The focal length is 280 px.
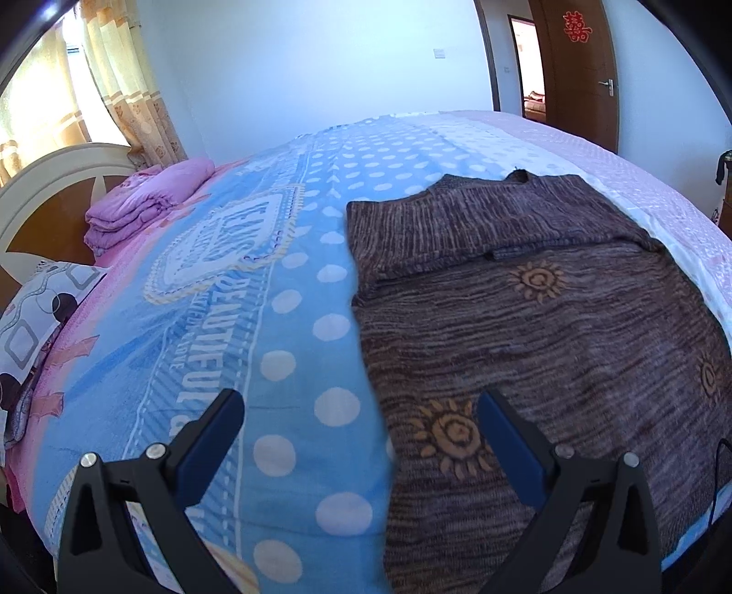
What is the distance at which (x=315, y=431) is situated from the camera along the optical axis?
167 millimetres

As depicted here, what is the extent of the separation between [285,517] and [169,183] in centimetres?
105.3

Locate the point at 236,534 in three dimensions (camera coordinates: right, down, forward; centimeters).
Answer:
(-7.5, 13.9, 12.0)

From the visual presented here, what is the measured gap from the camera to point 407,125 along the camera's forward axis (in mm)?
835

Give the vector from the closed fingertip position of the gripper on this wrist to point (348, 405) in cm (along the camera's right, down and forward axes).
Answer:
(-0.6, 2.7, 4.6)

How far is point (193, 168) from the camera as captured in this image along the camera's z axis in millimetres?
920

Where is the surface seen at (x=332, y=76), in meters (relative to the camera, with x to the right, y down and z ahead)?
(-0.186, -1.780, 1.552)

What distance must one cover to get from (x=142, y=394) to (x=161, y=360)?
0.04 metres

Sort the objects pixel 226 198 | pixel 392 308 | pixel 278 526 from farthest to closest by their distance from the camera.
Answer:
pixel 226 198 > pixel 392 308 > pixel 278 526

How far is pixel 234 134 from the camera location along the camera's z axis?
1.77 metres

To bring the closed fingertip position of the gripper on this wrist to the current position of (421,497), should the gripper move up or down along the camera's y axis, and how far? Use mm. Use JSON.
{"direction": "down", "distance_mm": 61}

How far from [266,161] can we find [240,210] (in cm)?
48.7

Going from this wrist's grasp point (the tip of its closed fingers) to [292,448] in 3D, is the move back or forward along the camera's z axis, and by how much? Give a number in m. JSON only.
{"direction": "forward", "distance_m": 0.030}

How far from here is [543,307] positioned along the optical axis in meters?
0.18

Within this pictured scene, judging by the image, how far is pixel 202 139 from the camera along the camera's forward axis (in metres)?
1.74

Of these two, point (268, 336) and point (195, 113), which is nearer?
point (268, 336)

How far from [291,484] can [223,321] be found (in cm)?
17.9

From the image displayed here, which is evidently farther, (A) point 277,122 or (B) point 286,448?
(A) point 277,122

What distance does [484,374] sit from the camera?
6.47 inches

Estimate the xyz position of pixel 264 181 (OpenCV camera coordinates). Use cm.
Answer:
(-23.4, -32.6, 62.1)

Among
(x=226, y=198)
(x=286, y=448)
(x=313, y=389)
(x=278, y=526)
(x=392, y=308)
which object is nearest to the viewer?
(x=278, y=526)

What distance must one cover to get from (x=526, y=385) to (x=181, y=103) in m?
2.55

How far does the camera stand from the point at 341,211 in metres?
0.39

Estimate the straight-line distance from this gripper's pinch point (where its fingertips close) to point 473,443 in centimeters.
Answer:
7.6

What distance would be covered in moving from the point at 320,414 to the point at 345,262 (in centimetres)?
16.8

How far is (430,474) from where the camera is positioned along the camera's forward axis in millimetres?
125

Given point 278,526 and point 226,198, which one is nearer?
point 278,526
